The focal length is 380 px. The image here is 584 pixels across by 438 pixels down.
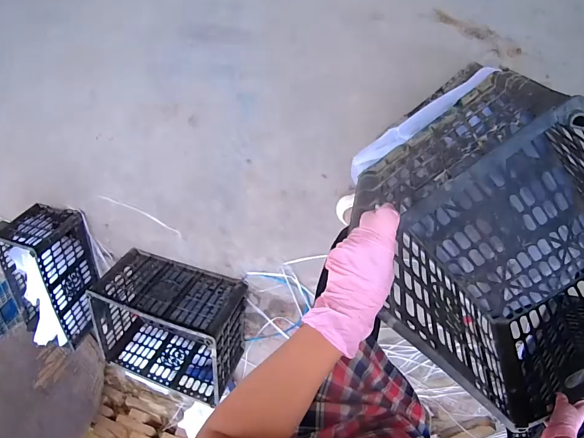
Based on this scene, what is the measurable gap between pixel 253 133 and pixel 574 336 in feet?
3.07

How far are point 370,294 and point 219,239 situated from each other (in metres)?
0.94

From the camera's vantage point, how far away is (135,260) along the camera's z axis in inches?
50.90

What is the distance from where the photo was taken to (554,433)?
387mm

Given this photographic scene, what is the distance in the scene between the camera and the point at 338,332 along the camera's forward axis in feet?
1.15

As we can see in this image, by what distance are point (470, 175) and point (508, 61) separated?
0.38m

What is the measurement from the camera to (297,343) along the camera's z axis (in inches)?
13.90

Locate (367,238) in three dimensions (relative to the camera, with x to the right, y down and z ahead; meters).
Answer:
(0.077, 0.020, 0.376)

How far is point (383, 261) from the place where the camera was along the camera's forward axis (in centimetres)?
37.0

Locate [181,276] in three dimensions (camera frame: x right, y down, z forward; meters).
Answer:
(-0.388, 0.190, 1.262)

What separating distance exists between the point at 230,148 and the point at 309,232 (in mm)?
343

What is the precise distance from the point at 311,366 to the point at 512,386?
49.9 cm

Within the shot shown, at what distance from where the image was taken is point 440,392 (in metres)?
1.29

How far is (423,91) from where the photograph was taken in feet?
2.77

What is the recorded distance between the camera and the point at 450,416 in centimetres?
129.8

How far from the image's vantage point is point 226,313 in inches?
45.30

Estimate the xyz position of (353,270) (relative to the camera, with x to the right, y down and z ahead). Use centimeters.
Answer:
(6.1, 5.2, 37.0)
